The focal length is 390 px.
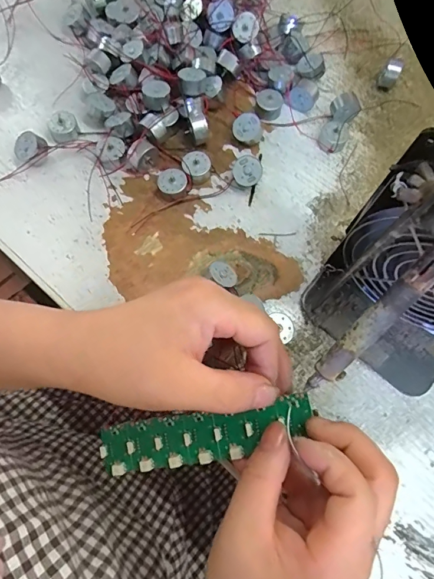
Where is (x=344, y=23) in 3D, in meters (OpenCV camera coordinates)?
(0.128, -0.268, 0.389)

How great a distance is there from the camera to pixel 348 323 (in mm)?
286

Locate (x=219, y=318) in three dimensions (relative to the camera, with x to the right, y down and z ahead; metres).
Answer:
(0.001, 0.014, 0.189)

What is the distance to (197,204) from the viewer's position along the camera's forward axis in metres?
0.316

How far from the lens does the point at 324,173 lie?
332mm

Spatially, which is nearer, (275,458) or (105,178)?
(275,458)

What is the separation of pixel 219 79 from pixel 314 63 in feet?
0.294

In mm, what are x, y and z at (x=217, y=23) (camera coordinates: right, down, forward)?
(0, -238, 346)

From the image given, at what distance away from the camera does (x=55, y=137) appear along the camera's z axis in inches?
12.62

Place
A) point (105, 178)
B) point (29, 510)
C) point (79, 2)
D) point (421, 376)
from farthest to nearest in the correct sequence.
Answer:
point (79, 2) → point (105, 178) → point (421, 376) → point (29, 510)

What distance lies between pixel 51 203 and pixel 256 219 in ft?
0.546

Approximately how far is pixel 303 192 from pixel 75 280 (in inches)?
7.75

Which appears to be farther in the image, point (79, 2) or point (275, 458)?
point (79, 2)

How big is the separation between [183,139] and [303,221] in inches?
5.01

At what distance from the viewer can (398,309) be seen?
17.0 centimetres

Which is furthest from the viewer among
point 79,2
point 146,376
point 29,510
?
point 79,2

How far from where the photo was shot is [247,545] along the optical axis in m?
0.185

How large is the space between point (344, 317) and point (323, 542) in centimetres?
15.5

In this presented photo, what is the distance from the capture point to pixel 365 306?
0.291 meters

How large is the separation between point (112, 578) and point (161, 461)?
0.216 feet

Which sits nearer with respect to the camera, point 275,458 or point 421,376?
point 275,458

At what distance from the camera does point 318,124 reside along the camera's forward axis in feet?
1.132

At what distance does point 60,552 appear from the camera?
0.206 meters
